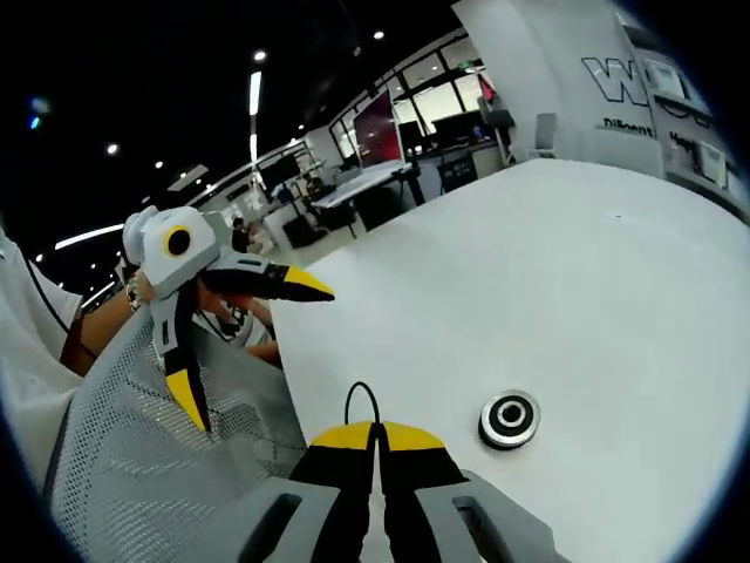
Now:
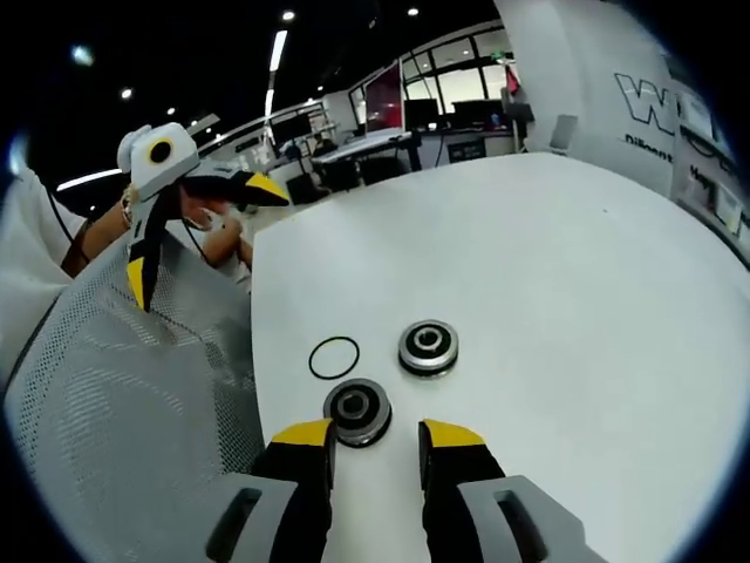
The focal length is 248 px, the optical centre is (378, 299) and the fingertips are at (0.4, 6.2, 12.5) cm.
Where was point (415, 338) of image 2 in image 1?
[498, 415]
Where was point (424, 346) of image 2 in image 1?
[509, 423]
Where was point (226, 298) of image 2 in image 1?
[256, 376]
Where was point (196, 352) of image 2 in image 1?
[239, 449]
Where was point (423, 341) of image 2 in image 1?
[507, 418]
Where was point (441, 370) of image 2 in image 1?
[524, 442]
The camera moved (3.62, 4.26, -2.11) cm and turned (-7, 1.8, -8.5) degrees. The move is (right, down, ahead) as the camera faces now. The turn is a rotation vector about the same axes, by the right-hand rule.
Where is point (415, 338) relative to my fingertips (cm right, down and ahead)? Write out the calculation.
Match in image 1: (498, 415)
Lens distortion: too large to triangulate
Depth: about 16.7 cm
Right of the camera = (x - centre x) * depth / focal length = (415 - 378) * 16.7 / 248 = 2.5 cm
Down from the camera = (y - centre y) * depth / focal length = (338 - 299) * 16.7 / 248 = 2.6 cm
From the fingertips = (right, down, depth) - fingertips = (2.5, 2.6, 16.7) - (0.4, 6.2, 12.5) = (2.1, -3.6, 4.2) cm
Is that point where the fingertips would close? no
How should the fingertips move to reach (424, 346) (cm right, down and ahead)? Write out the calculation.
Match in image 1: (509, 423)
Lens distortion: too large to triangulate
Depth: about 16.0 cm
Right of the camera = (x - centre x) * depth / focal length = (424 - 378) * 16.0 / 248 = 3.0 cm
Down from the camera = (y - centre y) * depth / focal length = (346 - 299) * 16.0 / 248 = 3.0 cm
From the fingertips = (right, down, depth) - fingertips = (3.0, 3.0, 16.0) - (0.4, 6.2, 12.5) = (2.6, -3.2, 3.5) cm
Is that point where the fingertips would close? no
